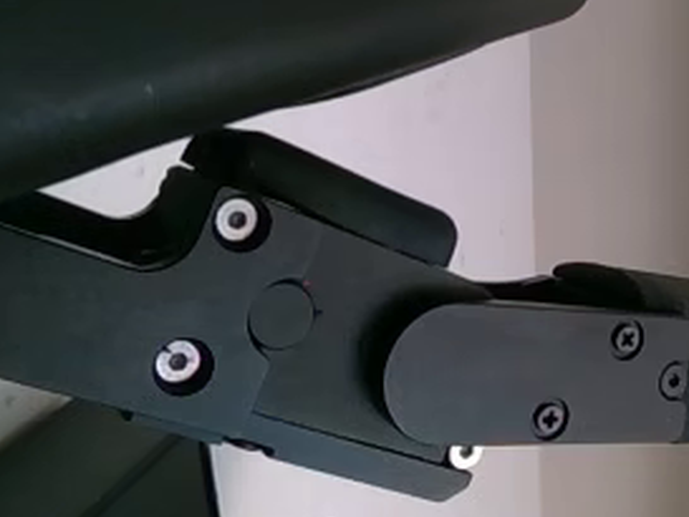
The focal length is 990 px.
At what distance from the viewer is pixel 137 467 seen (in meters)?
0.21

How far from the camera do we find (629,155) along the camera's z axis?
0.58m

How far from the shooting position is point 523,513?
0.65 meters

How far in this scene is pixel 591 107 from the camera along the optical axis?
57.4cm

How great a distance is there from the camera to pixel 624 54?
55.4 centimetres

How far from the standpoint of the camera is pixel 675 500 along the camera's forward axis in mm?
651

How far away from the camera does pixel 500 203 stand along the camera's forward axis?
1.843 ft

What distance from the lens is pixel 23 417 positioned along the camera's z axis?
9.02 inches

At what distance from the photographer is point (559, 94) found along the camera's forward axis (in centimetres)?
57.9
